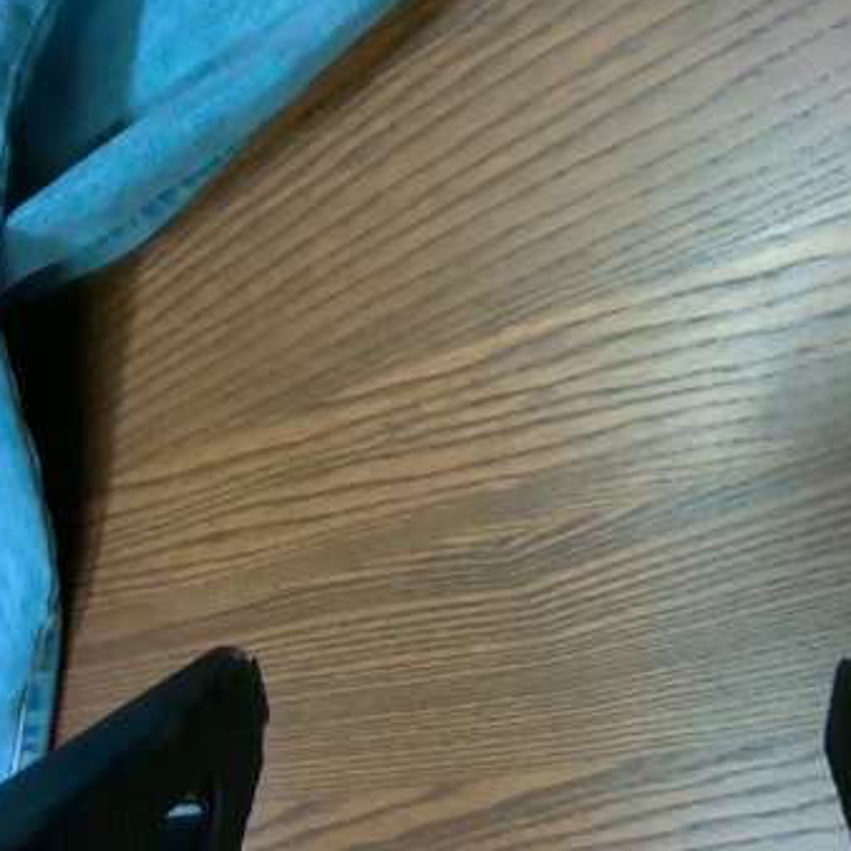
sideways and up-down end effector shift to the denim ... 20.0 cm left and 4.8 cm up
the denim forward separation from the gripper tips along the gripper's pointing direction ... 24.4 cm
